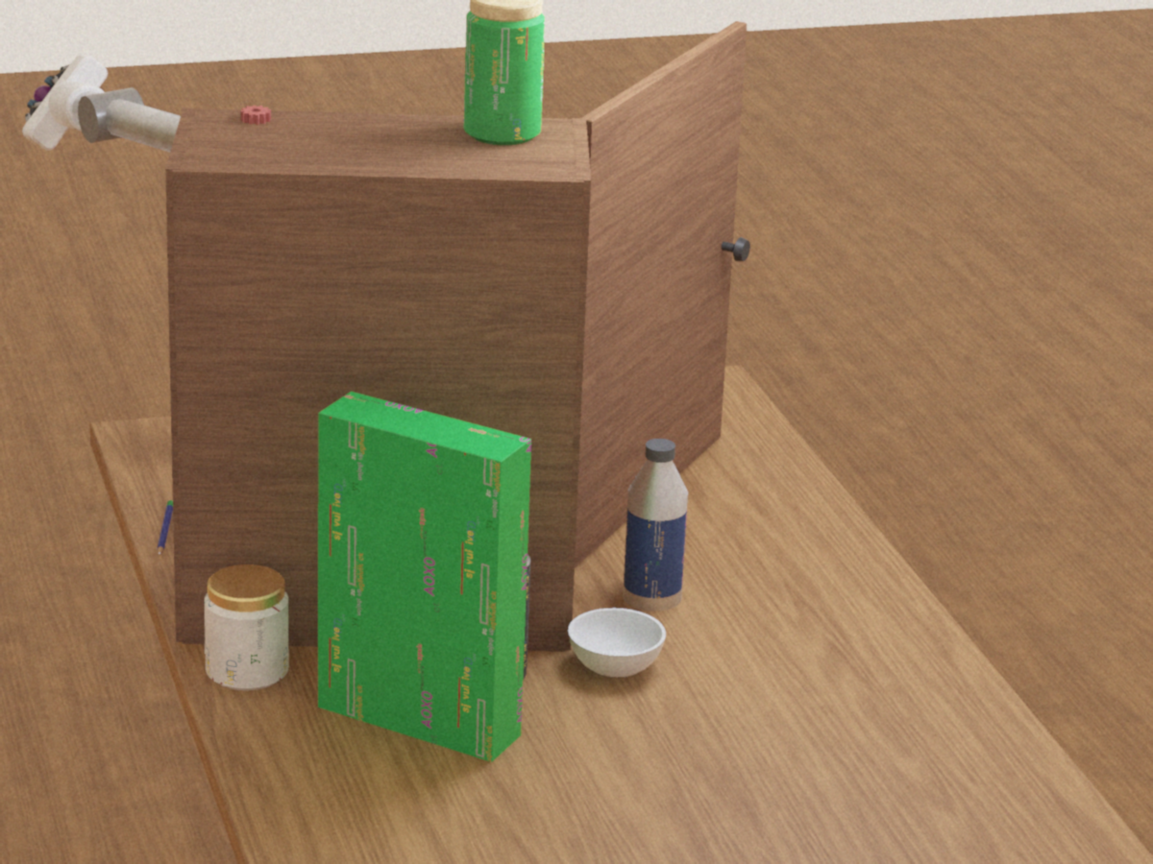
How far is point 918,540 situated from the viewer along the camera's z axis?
5.309 m

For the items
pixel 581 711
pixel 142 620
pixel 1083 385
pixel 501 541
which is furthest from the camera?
pixel 1083 385

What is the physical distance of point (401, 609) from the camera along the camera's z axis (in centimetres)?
279.5

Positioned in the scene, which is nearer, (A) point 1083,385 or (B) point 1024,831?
(B) point 1024,831

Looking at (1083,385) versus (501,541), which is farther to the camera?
(1083,385)

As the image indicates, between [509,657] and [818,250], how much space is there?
3.850 metres

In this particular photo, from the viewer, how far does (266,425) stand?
9.487ft

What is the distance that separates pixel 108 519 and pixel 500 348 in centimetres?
252.2

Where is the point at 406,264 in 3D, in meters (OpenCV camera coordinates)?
(-0.159, -0.157, 2.824)

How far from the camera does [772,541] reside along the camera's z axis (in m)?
3.242

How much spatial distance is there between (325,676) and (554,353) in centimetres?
37.8

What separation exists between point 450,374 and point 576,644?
11.73 inches

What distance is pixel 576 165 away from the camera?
2.831 meters

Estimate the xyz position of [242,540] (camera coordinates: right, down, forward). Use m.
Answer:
(-0.327, 0.106, 2.944)

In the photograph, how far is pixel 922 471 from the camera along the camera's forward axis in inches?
218.92

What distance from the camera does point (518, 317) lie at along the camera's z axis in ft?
9.350

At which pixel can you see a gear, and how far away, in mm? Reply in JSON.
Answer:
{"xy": [256, 114], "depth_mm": 2899}

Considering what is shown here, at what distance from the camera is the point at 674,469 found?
3.050 meters
